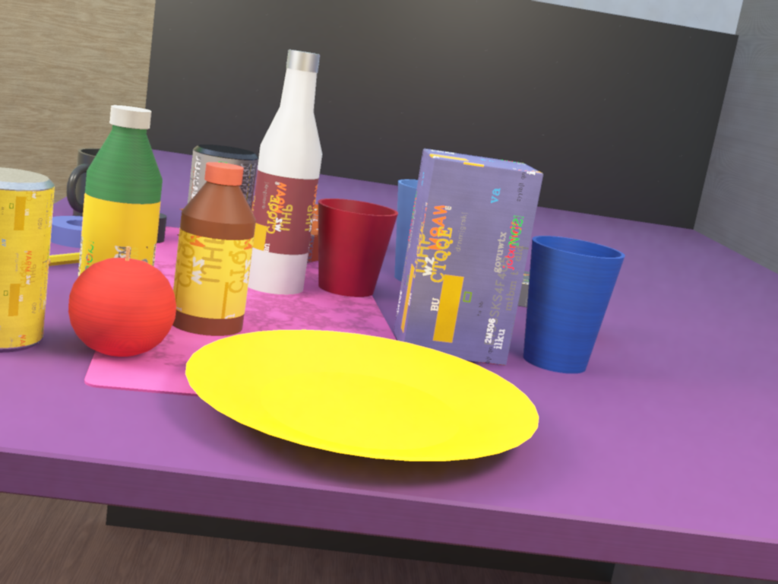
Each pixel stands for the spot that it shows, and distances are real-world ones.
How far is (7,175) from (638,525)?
482 mm

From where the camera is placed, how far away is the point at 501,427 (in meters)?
0.660

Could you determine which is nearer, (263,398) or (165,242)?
(263,398)

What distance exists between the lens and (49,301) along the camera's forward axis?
82.7cm

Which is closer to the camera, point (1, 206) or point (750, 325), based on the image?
point (1, 206)

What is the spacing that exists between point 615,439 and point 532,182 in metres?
0.222

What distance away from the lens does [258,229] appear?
94.9cm

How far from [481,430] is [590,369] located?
249mm

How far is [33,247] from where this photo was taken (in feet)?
2.243

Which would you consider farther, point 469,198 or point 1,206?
point 469,198

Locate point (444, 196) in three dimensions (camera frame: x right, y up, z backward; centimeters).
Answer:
(4.6, 7.8, -80.2)

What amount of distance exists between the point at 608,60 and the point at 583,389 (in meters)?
1.173

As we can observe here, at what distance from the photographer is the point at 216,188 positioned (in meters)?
0.784

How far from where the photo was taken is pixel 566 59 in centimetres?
183.9

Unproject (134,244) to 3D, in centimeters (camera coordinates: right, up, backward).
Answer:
(-19.8, 3.7, -76.1)

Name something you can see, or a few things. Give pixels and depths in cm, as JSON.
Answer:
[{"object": "cup", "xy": [352, 245], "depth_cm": 97.1}, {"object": "box", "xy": [466, 255], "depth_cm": 81.7}]

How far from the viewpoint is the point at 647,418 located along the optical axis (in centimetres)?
77.5

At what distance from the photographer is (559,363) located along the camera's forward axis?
2.803 feet
